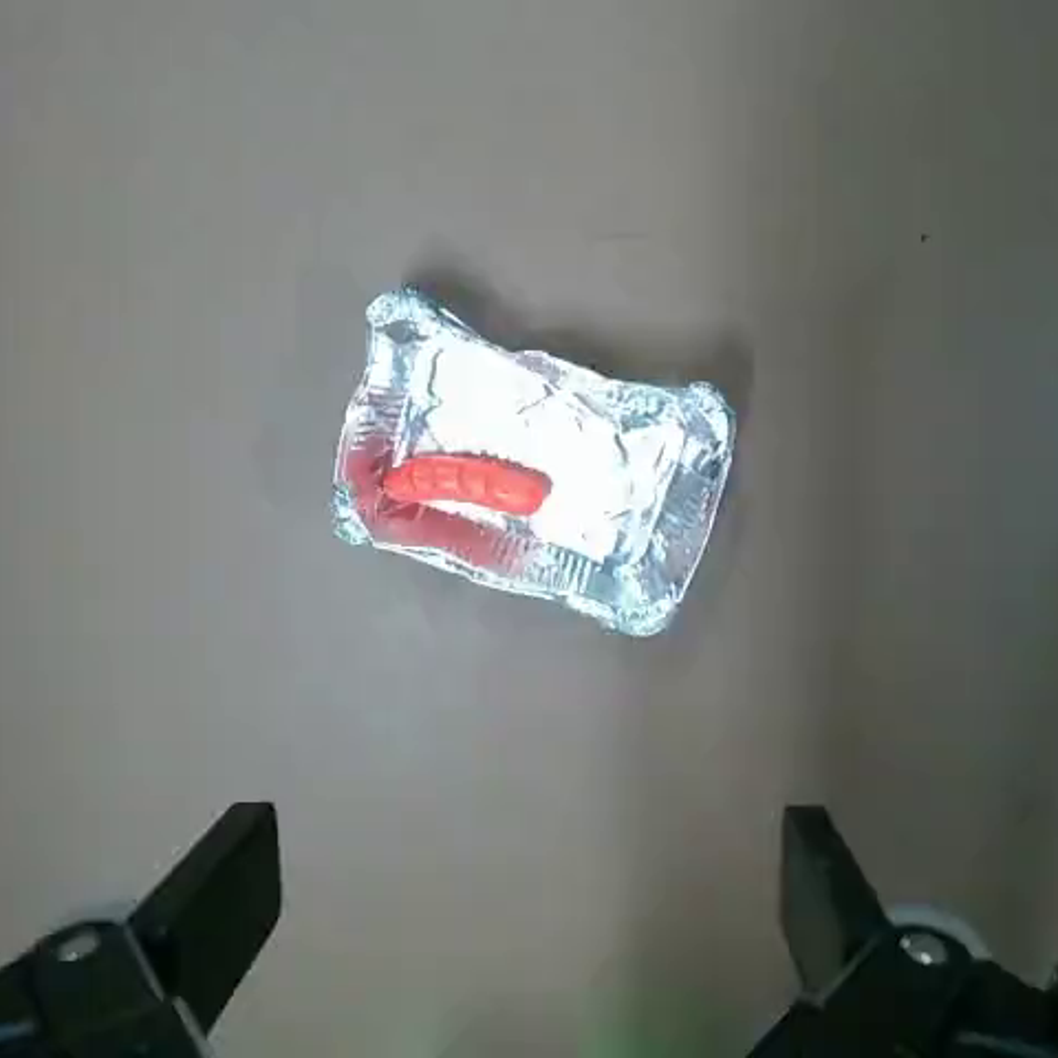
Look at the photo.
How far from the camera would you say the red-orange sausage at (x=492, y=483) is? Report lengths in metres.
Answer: 0.533
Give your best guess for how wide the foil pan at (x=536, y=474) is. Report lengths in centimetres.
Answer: 14.2
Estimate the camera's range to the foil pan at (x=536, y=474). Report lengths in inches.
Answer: 21.1
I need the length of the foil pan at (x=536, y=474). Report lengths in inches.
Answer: 9.0
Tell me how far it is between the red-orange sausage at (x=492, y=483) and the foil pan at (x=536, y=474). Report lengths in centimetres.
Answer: 2.8
